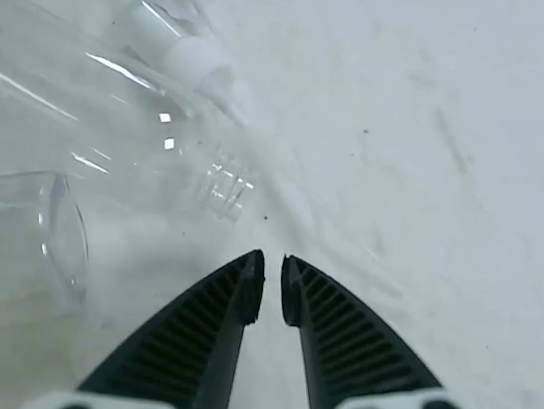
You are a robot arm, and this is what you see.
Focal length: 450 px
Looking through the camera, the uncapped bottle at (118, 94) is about 0.175 m away.
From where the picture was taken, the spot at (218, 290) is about 0.118 m away.
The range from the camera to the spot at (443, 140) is 0.191 m.
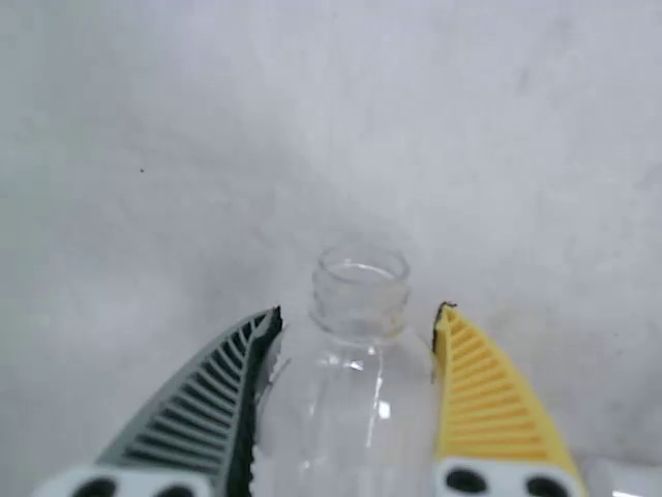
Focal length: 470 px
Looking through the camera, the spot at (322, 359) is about 0.107 m away.
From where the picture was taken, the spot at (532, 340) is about 0.146 m away.
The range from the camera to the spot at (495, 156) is 0.140 m.
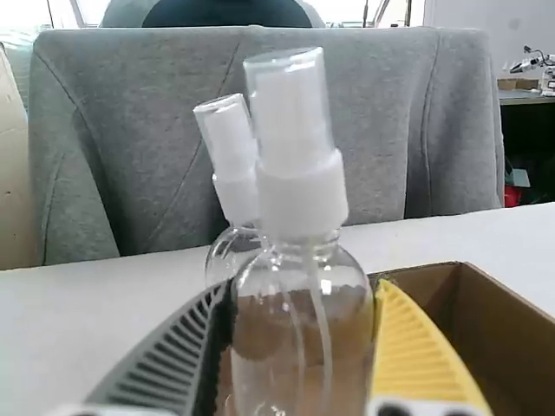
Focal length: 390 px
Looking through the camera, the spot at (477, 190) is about 0.449 m away.
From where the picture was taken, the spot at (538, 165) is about 1.741 m away.
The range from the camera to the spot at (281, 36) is 0.343 m.
